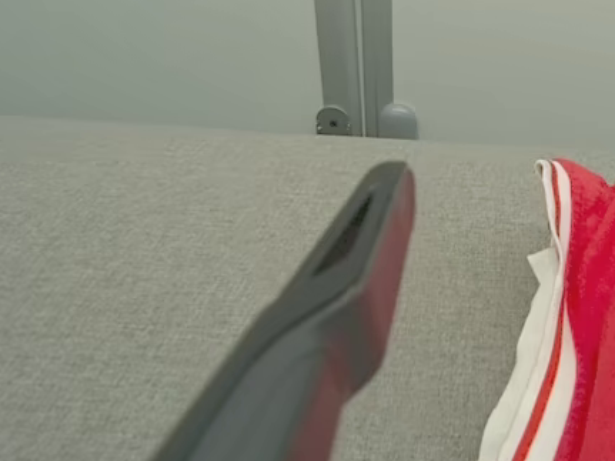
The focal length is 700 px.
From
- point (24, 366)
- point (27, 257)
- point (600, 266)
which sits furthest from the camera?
point (27, 257)

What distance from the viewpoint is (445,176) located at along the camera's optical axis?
400 millimetres

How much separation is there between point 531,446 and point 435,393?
68 millimetres

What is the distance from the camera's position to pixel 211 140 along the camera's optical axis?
0.458 m

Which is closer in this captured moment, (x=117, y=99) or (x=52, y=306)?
(x=52, y=306)

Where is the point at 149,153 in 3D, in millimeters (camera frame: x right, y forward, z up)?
(-87, 444, 45)

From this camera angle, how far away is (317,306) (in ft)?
0.284

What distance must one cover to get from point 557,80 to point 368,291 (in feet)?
2.148

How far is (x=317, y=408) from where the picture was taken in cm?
8.0

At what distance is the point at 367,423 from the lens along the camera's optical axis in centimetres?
26.9

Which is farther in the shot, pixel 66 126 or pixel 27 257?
pixel 66 126

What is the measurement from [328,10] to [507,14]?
17.7 cm

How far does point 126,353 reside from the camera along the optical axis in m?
0.309

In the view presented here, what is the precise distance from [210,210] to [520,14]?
0.411 m

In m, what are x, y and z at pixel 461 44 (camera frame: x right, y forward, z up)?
(0.149, 0.686, 0.185)

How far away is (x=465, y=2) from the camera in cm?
65.6

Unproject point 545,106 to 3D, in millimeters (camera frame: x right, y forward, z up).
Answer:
(243, 698, 126)

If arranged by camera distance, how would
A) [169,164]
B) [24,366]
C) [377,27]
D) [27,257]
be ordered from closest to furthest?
[24,366] < [27,257] < [169,164] < [377,27]

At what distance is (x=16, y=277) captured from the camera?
353 millimetres

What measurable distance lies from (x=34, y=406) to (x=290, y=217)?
0.133 metres

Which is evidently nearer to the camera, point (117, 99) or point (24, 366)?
point (24, 366)

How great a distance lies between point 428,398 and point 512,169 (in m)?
0.182

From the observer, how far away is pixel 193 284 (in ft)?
1.107
